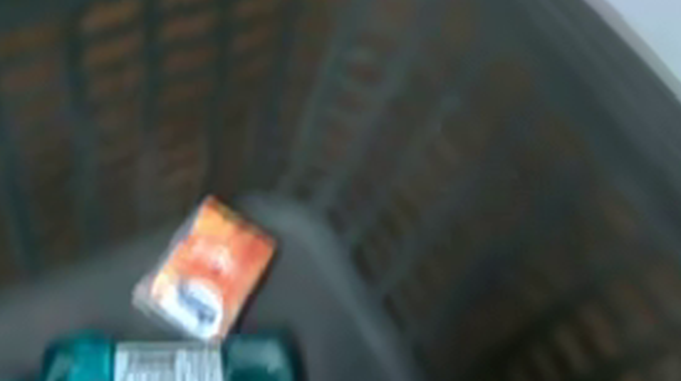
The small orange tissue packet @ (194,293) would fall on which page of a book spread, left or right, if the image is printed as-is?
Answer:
left
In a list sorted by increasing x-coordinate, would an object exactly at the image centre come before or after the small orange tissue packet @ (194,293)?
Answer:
after
